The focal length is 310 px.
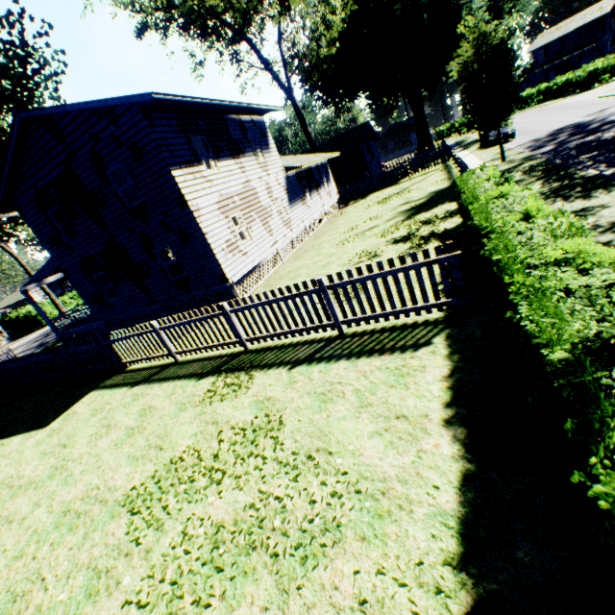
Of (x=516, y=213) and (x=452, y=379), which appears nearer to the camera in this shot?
(x=452, y=379)

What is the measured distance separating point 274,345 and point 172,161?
335 inches

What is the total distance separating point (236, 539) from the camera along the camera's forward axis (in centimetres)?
414

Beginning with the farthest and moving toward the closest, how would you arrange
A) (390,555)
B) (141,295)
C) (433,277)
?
(141,295) > (433,277) > (390,555)

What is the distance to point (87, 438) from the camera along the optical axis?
27.3ft

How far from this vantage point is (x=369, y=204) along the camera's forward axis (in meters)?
25.1

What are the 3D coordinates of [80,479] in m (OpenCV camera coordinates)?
(-5.02, 3.79, 6.80)

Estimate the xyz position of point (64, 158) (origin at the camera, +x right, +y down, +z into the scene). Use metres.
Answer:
(-10.33, -6.36, 13.09)

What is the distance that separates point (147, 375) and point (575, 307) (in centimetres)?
1151

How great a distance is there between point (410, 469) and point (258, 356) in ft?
17.8

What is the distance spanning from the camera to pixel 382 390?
219 inches

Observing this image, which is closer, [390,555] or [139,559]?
[390,555]

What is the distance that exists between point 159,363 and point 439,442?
10147mm

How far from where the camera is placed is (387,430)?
4742 millimetres

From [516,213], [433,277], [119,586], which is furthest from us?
[433,277]

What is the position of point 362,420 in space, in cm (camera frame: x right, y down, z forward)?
(92, 188, 512)

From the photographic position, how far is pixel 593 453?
2.05 metres

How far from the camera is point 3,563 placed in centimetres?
543

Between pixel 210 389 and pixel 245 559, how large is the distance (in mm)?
4604

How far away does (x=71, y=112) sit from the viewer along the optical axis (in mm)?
11930

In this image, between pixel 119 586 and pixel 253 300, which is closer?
pixel 119 586

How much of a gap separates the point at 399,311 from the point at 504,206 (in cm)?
313

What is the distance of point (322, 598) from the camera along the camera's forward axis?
3209mm
